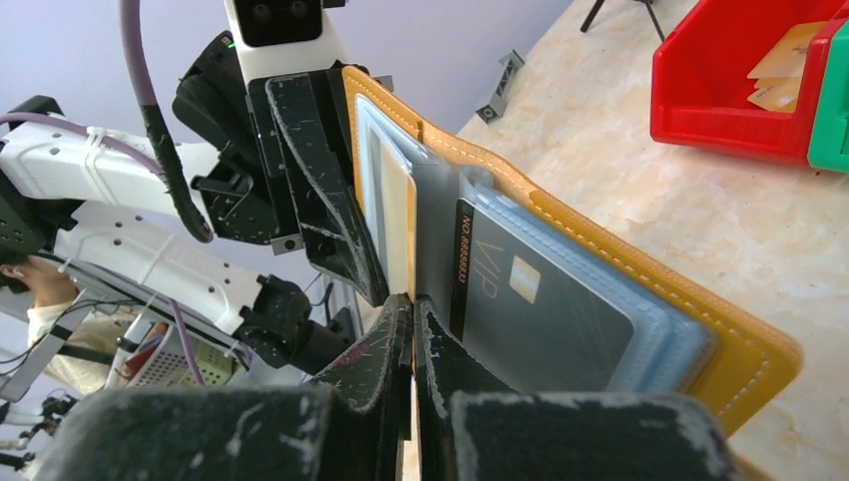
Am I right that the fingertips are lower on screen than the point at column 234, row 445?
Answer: No.
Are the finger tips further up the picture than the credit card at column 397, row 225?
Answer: No.
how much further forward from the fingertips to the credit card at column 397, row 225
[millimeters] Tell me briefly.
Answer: Approx. 21mm.
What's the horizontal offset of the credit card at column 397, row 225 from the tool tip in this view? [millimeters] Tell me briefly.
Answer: From here, 5mm left.
